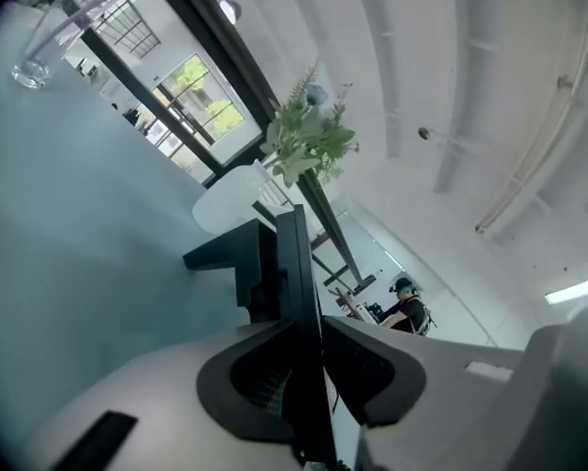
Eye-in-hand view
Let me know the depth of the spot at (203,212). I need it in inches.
Approximately 9.5 in.
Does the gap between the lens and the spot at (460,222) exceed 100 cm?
Yes.
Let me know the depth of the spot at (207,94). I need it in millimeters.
Approximately 5012 mm.
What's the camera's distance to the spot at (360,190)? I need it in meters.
Approximately 3.786 m.
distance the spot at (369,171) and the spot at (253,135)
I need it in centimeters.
Approximately 540.7 cm.
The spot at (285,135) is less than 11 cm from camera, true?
No.
